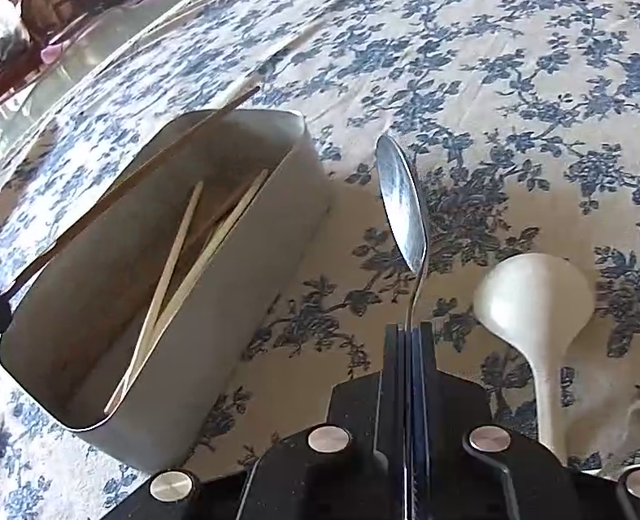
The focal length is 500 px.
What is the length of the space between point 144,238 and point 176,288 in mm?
65

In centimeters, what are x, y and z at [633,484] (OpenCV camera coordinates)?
(4.7, 3.7, 6.2)

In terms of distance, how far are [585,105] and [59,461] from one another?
39.6 cm

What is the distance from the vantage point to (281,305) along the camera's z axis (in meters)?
0.27

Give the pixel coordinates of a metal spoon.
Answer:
[400,213]

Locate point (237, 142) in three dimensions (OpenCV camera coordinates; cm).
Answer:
(-5.7, -7.8, 32.9)

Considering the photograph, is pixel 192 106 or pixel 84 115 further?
pixel 84 115

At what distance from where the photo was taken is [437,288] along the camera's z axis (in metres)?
0.24

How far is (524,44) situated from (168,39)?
500 mm

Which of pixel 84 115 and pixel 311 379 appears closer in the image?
pixel 311 379

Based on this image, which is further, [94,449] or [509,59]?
[509,59]

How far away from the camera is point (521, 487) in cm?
6.7

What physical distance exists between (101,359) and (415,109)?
0.27 metres

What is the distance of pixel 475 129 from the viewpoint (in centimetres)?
30.5

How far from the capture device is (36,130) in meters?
0.60

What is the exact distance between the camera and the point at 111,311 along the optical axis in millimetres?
306

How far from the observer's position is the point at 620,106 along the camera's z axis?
276 mm

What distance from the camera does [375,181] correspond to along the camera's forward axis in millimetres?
304
